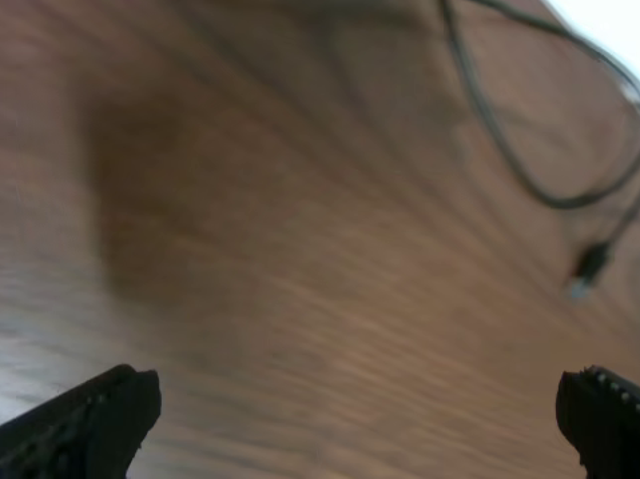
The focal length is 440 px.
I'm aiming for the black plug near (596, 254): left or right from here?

right

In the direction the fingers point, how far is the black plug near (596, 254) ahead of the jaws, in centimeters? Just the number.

19.3

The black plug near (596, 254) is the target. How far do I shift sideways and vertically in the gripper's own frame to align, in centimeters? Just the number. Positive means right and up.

16.3, -6.8

